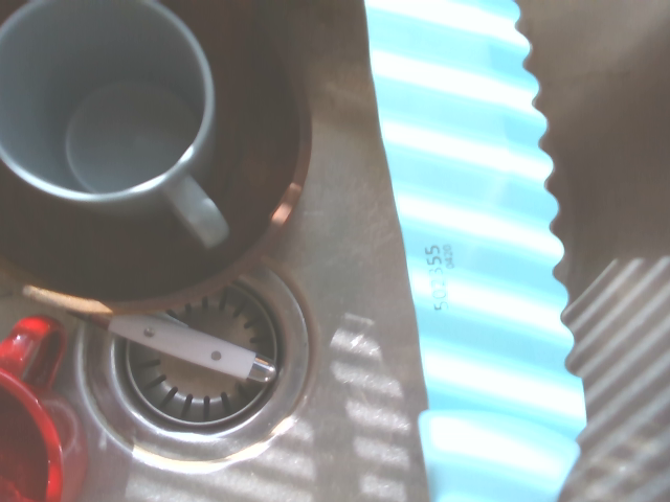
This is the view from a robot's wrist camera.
What's the range from the camera to pixel (264, 345)? Tell me briefly.
The depth at pixel (264, 345) is 33.4 cm.
Could you tell me how far apart pixel (264, 345) and pixel (334, 110) really are? Use a full sentence.
The segment joining pixel (264, 345) and pixel (334, 110) has a length of 13.4 cm.
Work out how far pixel (350, 24) is from the camera's viewpoint. Tell me briefly.
Along the camera's viewing axis, pixel (350, 24) is 35.7 cm out.
In this image, which is closer: pixel (295, 233) or pixel (58, 197)? Use a full sentence.
Between pixel (295, 233) and pixel (58, 197), the lens is nearest to pixel (58, 197).
Estimate the distance between the camera and pixel (136, 130). Use a full sentence.
The estimated depth of pixel (136, 130) from the camera is 33.3 cm.
